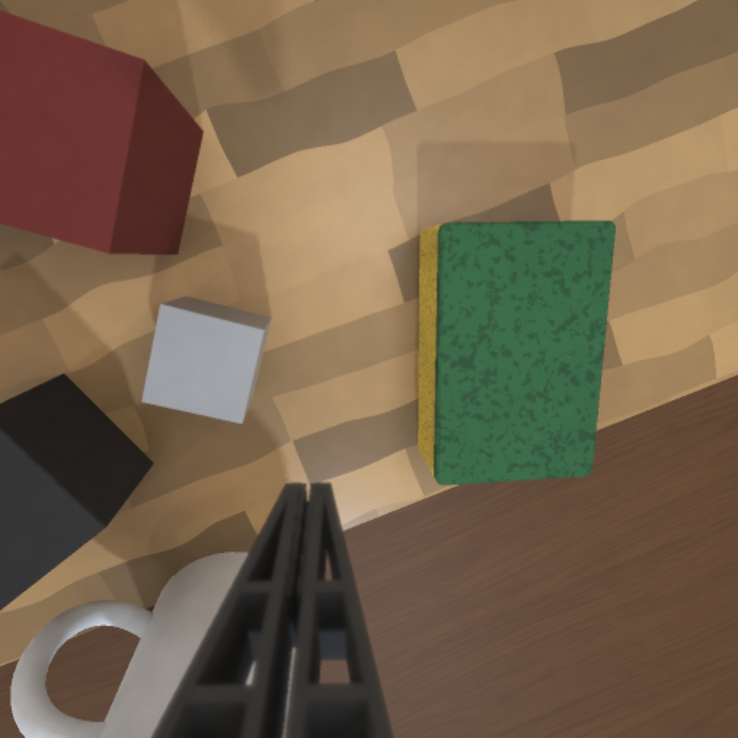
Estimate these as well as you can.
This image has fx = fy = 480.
Euclidean the sponge at 511,348–the mug at 144,676: 0.179m.
Euclidean point 523,347–point 616,702: 0.240m.
Euclidean the block at 205,358–point 575,309: 0.141m.
Euclidean point 431,221–point 48,178: 0.141m.
Euclidean point 184,513–point 727,320: 0.276m.
the sponge at 511,348 distance from viewpoint: 0.188m.
the block at 205,358 range from camera: 0.174m.
